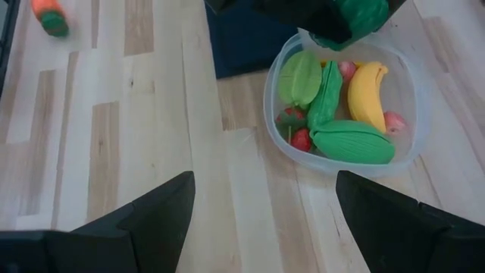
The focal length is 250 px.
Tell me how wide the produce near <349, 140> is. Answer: 0.041 m
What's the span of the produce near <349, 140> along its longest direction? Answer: 0.090 m
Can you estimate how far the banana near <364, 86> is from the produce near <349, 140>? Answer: 0.081 m
